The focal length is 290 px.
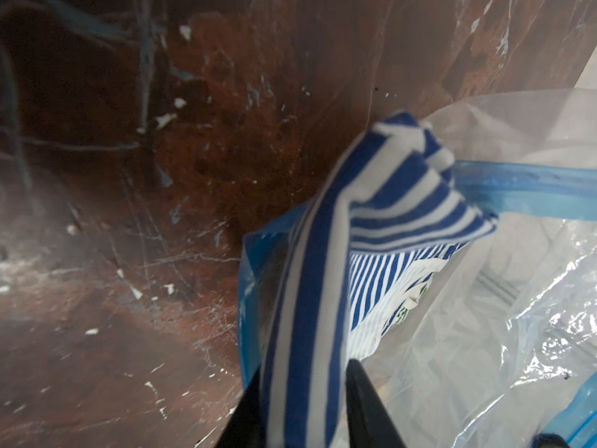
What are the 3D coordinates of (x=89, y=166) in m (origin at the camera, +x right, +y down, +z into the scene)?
(-0.051, -0.013, 0.071)

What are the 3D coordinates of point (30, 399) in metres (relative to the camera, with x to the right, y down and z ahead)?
(-0.088, 0.054, 0.100)

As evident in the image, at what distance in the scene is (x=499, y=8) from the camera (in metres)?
0.140

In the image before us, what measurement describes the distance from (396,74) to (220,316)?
13.0cm

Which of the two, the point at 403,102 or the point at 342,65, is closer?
the point at 342,65

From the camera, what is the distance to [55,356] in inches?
3.79

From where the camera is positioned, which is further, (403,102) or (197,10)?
(403,102)

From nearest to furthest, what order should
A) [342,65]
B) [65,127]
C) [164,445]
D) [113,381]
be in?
[65,127], [342,65], [113,381], [164,445]

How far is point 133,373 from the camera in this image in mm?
125

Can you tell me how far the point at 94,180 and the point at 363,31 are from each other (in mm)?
93

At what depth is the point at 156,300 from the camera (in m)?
0.109

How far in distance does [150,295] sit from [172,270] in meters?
0.012

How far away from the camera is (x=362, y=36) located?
0.098 m

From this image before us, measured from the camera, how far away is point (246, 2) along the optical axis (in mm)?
70

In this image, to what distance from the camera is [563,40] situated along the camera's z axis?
220 millimetres

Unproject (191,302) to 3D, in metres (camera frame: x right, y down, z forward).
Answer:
(-0.044, 0.030, 0.122)

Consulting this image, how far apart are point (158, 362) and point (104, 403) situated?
2.3 centimetres

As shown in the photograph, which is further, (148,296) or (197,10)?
(148,296)

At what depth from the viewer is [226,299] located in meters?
0.136

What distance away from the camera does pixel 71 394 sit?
11.0 centimetres

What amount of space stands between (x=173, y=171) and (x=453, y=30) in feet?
0.443

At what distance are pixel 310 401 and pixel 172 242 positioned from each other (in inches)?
2.50

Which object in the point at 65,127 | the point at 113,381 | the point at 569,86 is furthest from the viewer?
the point at 569,86
